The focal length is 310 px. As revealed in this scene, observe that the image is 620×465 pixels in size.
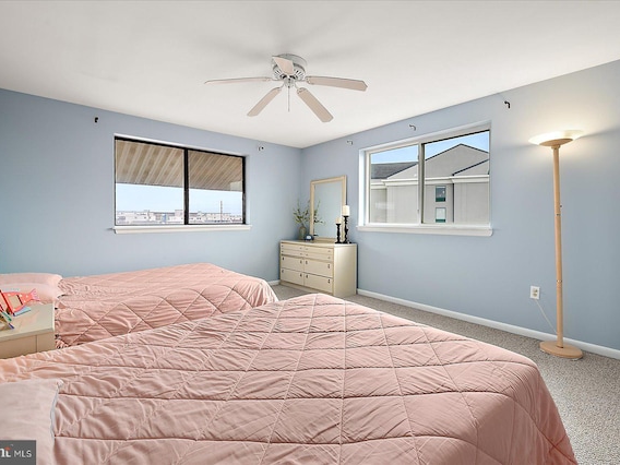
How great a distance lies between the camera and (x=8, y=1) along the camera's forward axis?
1899 mm

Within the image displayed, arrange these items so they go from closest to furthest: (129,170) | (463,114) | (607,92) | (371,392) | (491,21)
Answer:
(371,392) → (491,21) → (607,92) → (463,114) → (129,170)

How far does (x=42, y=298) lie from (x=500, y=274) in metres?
3.95

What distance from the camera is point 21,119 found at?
322 centimetres

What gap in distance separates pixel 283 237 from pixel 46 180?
3.22 metres

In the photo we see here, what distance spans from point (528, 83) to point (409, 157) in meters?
1.50

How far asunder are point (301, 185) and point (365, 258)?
1.88 metres

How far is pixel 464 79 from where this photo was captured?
9.47ft

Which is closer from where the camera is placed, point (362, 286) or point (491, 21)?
point (491, 21)

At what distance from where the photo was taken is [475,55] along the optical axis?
247 cm

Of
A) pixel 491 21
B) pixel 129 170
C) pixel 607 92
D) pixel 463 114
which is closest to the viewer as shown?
pixel 491 21

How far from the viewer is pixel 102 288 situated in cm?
265

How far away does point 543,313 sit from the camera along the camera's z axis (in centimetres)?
294

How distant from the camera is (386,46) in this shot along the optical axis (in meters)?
2.35

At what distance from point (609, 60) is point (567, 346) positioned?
241 centimetres

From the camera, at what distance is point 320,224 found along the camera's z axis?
543 centimetres

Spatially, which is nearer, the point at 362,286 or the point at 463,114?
the point at 463,114

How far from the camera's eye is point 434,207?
3.95m

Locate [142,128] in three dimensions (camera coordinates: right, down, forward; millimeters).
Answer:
(-2145, -1334, 3997)

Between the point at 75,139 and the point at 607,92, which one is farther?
the point at 75,139

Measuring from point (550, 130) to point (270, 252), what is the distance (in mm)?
3971

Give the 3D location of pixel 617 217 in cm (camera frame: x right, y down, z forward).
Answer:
(252, -12, 256)

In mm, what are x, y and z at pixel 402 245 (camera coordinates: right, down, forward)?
(1220, 165, 4141)
